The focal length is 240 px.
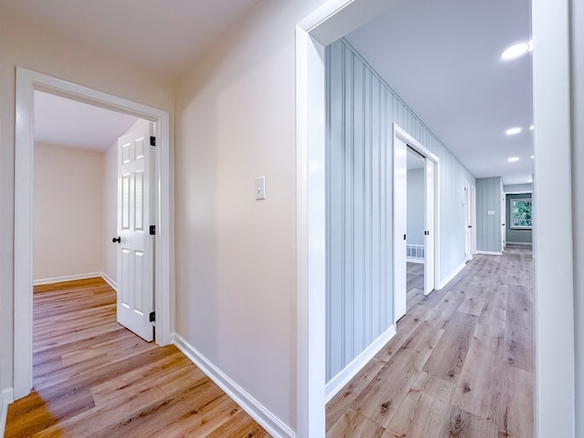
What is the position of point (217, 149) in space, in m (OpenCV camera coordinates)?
(-0.52, -0.49, 1.70)

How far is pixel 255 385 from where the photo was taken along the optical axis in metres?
1.41

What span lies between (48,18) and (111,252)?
3.83m

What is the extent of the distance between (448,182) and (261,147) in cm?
444

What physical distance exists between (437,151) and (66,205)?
6577 millimetres

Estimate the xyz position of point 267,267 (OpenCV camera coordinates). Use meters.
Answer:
(-0.14, 0.27, 1.34)

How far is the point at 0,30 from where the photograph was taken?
1.47 meters

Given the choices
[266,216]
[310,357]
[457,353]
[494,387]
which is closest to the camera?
[310,357]

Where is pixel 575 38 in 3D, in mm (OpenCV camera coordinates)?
(692, -441, 586)

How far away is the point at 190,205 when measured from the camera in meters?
2.00

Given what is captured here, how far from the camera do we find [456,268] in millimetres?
5088

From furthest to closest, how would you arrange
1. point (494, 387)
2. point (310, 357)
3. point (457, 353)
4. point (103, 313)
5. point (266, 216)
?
1. point (103, 313)
2. point (457, 353)
3. point (494, 387)
4. point (266, 216)
5. point (310, 357)

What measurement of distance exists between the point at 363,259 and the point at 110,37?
2428 millimetres

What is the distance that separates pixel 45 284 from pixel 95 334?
114 inches

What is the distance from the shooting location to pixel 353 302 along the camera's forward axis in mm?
1775

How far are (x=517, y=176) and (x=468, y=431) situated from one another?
9.49 meters

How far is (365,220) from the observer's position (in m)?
1.93

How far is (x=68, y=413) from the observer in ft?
4.66

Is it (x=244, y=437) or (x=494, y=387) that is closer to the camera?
(x=244, y=437)

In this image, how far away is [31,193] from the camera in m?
1.58

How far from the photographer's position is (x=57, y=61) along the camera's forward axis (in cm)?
167

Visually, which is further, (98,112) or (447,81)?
(98,112)

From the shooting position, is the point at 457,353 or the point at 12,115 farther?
the point at 457,353
